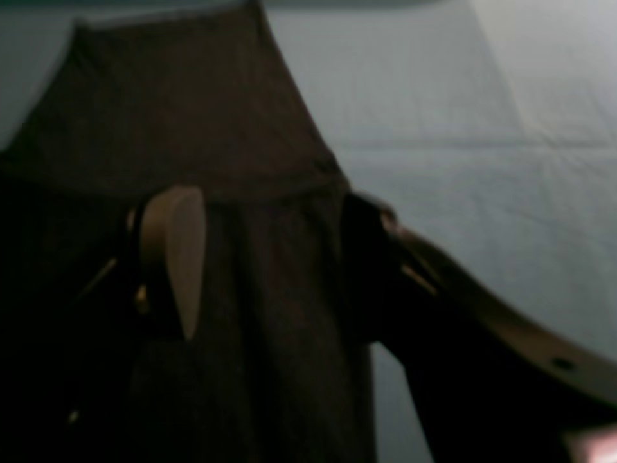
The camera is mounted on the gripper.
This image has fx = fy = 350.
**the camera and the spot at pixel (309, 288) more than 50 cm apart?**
No

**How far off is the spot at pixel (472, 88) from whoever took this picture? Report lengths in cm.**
~29.8 cm

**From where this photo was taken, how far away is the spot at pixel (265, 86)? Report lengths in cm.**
~26.9 cm

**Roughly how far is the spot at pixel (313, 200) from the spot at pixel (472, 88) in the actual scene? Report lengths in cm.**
~16.9 cm

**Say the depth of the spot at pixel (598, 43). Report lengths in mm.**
~342 mm

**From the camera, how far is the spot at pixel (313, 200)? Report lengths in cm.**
~23.9 cm

